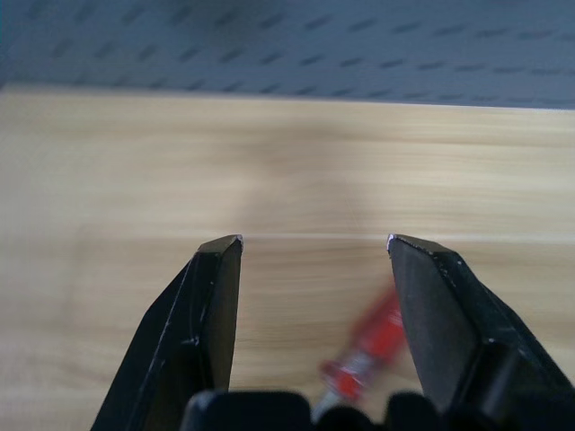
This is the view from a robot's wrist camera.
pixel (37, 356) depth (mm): 171
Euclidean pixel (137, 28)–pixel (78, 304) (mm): 159
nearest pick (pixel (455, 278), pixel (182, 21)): pixel (455, 278)
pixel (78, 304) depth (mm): 182
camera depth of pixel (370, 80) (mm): 227
